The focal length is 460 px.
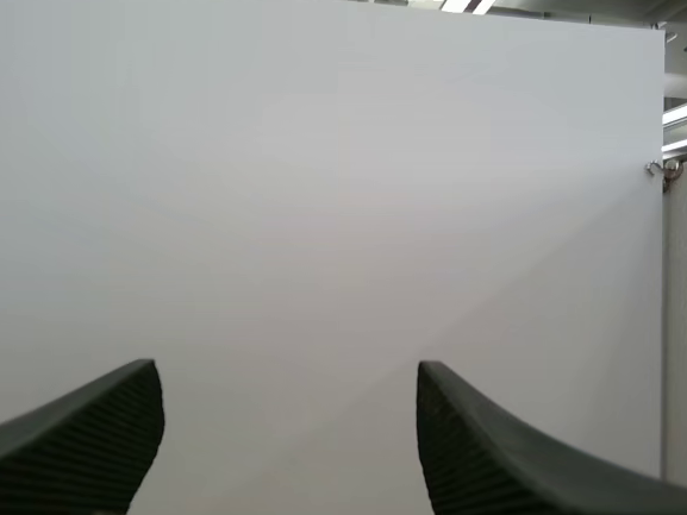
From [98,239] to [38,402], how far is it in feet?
0.522

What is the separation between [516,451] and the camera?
0.070m

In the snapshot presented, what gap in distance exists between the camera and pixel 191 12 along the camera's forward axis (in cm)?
43.7

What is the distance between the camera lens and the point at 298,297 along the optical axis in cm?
45.0

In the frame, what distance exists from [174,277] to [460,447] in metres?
0.395

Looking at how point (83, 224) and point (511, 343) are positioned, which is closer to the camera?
point (83, 224)

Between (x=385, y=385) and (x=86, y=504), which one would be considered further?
(x=385, y=385)

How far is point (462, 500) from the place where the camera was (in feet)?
0.268

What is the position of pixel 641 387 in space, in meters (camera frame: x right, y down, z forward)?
(0.332, 0.145, 0.512)

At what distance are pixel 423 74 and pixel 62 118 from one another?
1.148 ft

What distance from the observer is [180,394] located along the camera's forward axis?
435mm

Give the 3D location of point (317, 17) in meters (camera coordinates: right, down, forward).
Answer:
(-0.026, -0.238, 0.452)

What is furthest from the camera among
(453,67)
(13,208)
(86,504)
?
(453,67)

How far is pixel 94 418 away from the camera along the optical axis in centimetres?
8.6

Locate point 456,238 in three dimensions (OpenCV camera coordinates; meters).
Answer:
(0.116, -0.020, 0.474)

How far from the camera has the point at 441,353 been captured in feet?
1.548

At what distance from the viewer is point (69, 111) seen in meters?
0.423

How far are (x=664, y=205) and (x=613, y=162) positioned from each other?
0.267ft

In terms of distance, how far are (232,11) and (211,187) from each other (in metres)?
0.173

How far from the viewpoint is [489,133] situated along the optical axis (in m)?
0.480

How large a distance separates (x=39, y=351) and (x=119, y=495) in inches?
15.78

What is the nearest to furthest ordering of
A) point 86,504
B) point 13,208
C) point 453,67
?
point 86,504, point 13,208, point 453,67

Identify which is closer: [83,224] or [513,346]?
[83,224]
